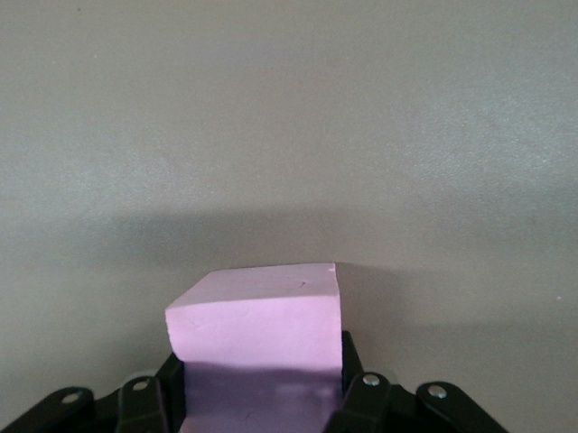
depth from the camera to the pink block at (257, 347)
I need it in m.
0.122 meters
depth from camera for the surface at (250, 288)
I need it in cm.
13.9 centimeters
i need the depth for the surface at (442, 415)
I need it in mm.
94 millimeters
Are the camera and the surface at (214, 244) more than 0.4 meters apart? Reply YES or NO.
NO
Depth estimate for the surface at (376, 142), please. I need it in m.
0.167 meters
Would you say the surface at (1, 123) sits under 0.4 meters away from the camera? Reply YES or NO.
YES
